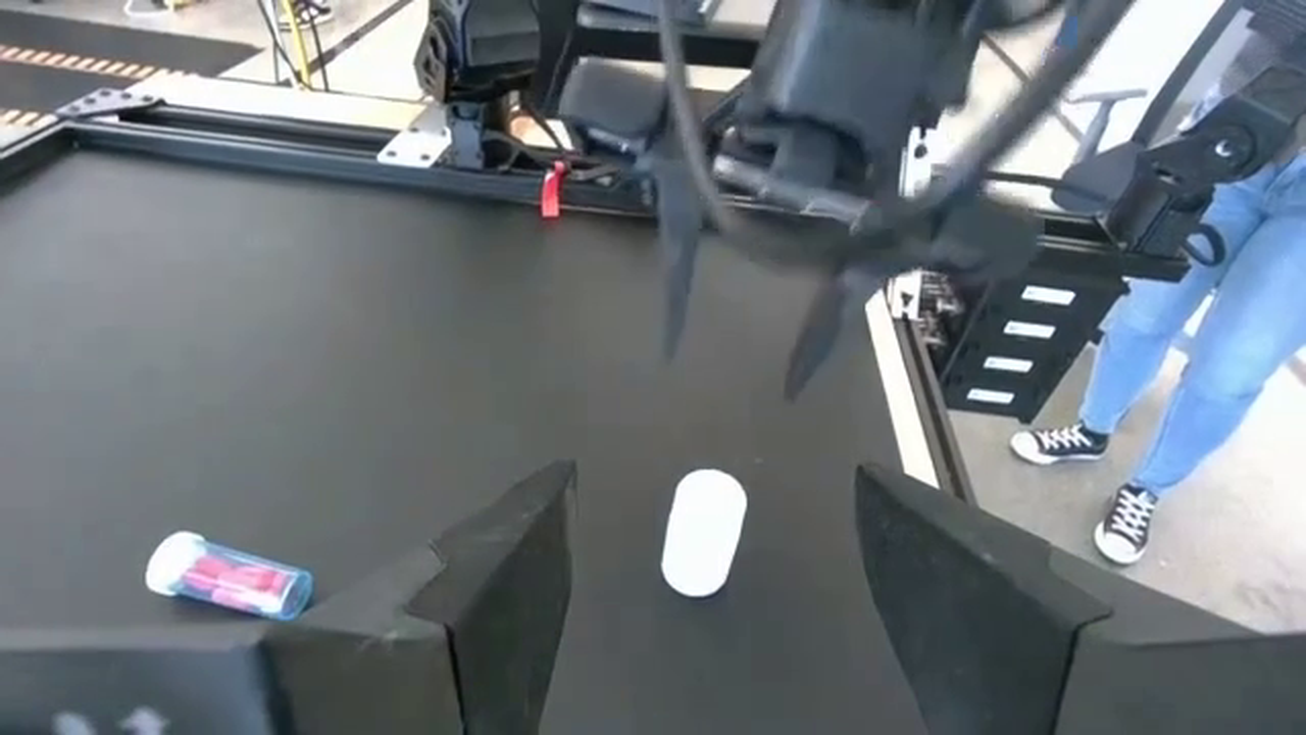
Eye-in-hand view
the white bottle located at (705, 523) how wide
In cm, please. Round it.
3 centimetres
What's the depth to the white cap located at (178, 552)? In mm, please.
289 millimetres
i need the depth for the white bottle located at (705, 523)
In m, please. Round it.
0.29 metres
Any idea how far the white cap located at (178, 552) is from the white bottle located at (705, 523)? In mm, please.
233 millimetres
